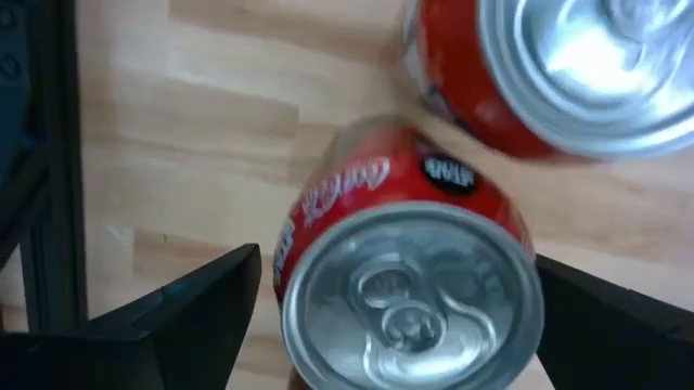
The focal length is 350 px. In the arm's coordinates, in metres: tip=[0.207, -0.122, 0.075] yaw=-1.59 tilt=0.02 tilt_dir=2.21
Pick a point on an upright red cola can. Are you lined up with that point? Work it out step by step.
Upright red cola can: pixel (407, 272)
Spot straight below the gripper: (382, 259)
Offset right in the picture ~ 0.003 m
Offset up in the picture ~ 0.015 m, ignoring height (the point only appears below the landing spot because of the viewpoint)
Picture right, in the arm's axes = (cos(yaw), sin(yaw)) = (cos(-1.59), sin(-1.59)) = (-0.019, -1.000)
Picture up, in the arm's axes = (-sin(yaw), cos(yaw)) = (1.000, -0.019)
Move = offset right * picture right + offset up * picture up = 0.003 * (-0.019, -1.000) + 0.015 * (1.000, -0.019) = (0.015, -0.003) m
Goal = tip + move = (0.207, -0.122) + (0.015, -0.003) = (0.222, -0.125) m
Length of the move = sqrt(0.015**2 + (-0.003)**2) = 0.015 m
Lined up (within 0.02 m)? 0.015 < 0.02, so yes
